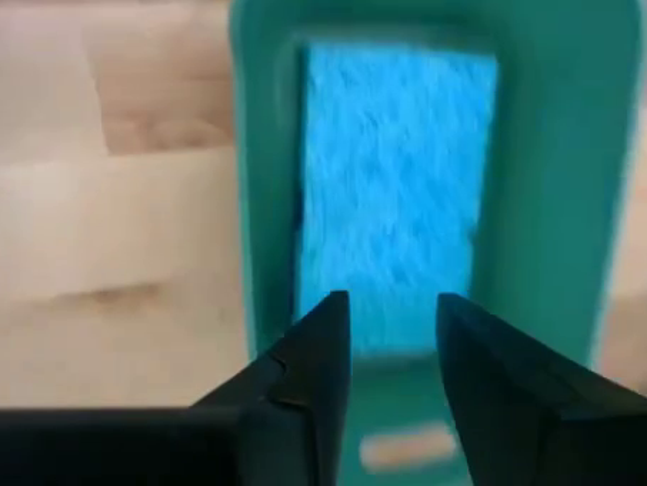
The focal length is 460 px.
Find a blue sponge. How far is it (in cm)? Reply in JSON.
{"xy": [399, 97], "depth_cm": 14.3}
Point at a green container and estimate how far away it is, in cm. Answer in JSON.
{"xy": [557, 20], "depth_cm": 12.6}
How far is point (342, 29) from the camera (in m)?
0.14
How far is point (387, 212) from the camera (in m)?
0.15
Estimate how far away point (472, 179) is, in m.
0.15
